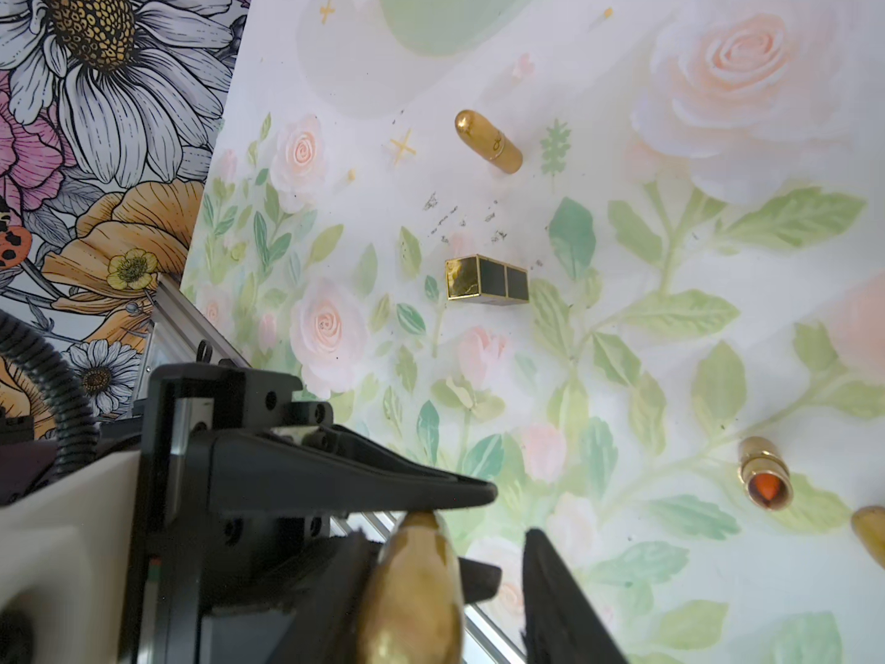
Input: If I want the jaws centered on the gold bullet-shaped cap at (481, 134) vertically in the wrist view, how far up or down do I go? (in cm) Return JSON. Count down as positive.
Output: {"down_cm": -6.3}
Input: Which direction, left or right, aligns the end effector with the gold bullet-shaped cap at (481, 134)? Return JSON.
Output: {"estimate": "right"}
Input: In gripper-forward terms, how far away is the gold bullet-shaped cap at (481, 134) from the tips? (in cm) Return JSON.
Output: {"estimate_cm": 21.6}
